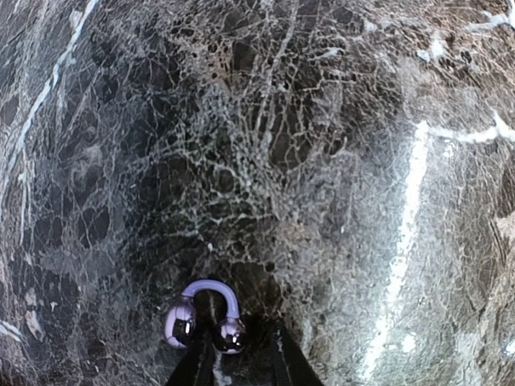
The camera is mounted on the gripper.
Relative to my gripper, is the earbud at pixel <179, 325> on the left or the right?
left
